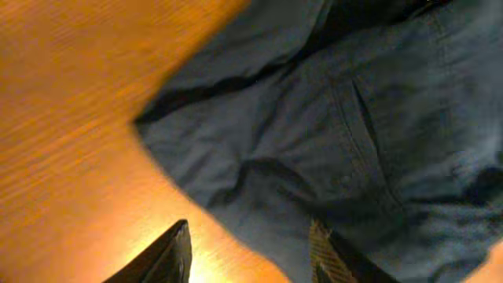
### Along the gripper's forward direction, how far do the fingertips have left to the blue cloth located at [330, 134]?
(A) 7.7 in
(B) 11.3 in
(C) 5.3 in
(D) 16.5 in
C

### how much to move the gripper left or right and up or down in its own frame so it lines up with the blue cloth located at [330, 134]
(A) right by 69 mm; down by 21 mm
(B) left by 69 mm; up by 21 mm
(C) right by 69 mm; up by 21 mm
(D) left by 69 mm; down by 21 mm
A

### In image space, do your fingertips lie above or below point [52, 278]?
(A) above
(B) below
A

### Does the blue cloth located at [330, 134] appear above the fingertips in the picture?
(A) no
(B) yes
B

